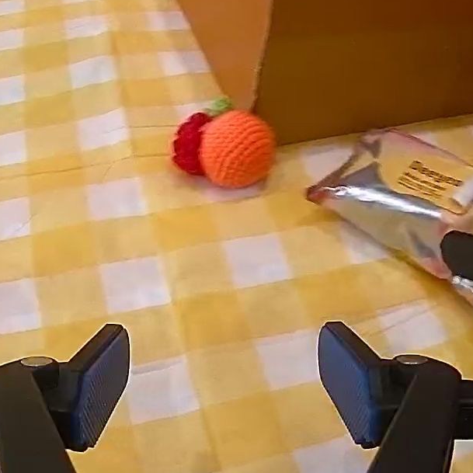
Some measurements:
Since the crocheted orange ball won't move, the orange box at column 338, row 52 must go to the left in the image to meet it.
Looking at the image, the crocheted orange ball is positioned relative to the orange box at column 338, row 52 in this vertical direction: down.
